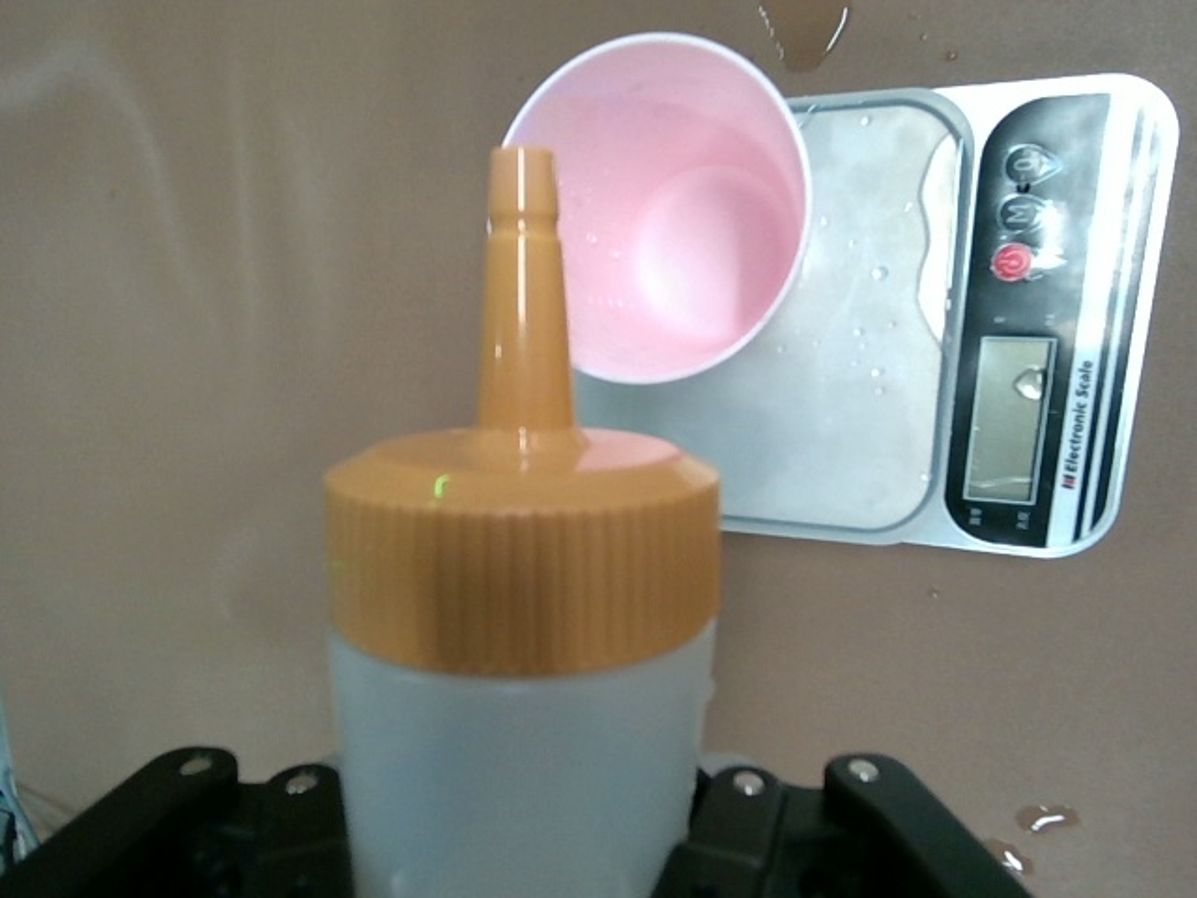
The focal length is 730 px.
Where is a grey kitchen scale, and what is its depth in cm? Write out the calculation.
Location: (937, 388)
Opposite edges: (851, 541), (892, 90)
Apparent span = √((892 − 851)² + (541 − 90)²) = 453 px
Real span ≈ 14.1 cm
Distance from the camera = focal length × real span ÷ apparent span = 730 × 14.1 ÷ 453 = 22.7 cm
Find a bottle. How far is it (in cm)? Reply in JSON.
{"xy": [526, 556], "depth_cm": 7.4}
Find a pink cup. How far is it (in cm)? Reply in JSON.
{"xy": [676, 141], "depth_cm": 20.8}
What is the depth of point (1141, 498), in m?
0.243
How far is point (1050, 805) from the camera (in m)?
0.271
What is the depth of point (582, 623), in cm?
7.8
